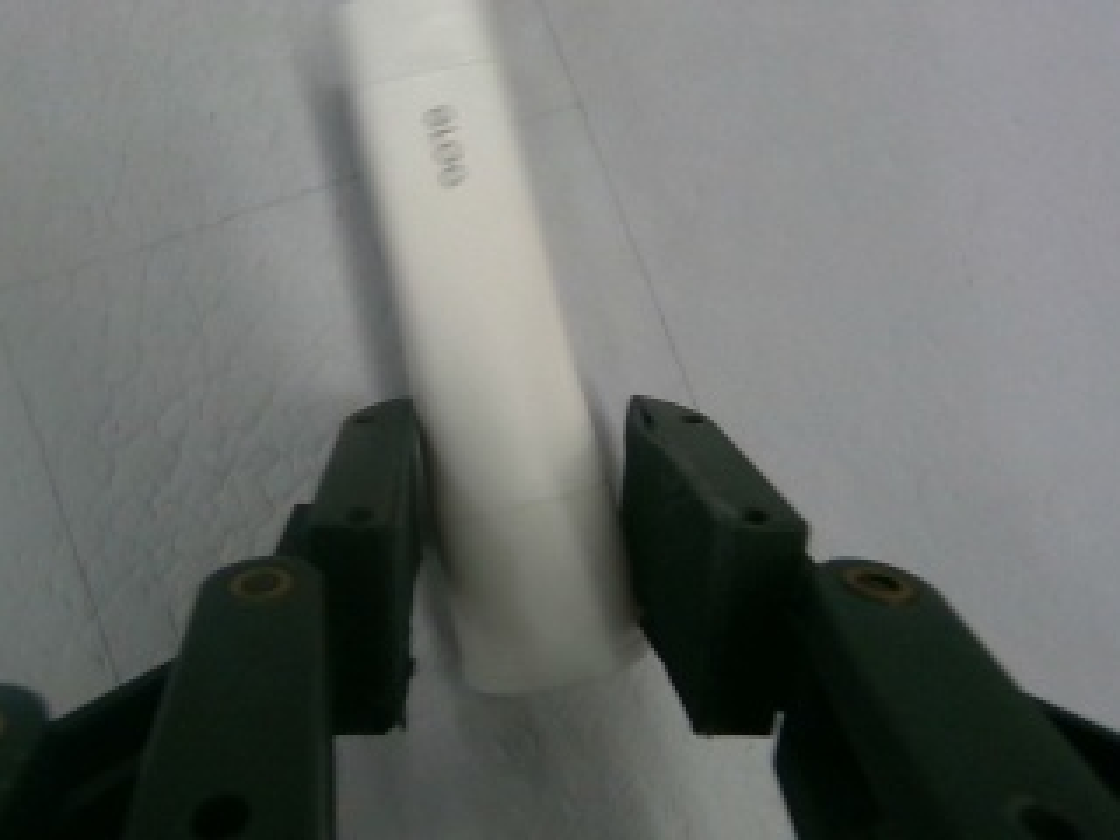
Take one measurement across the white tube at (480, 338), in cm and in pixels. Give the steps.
Real span ~ 1.8 cm
Edge pixels: (408, 353), (562, 323)
Apparent span = sqrt((562 - 408)**2 + (353 - 323)**2) = 157 px
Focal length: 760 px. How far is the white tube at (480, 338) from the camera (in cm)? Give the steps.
Distance from the camera = focal length * real span / apparent span = 760 * 1.8 / 157 = 8.7 cm
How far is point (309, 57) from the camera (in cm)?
11.4
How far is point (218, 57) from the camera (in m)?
0.113
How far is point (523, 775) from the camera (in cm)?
11.2
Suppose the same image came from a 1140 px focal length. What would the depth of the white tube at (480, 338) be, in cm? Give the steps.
Distance from the camera = focal length * real span / apparent span = 1140 * 1.8 / 157 = 13.1 cm
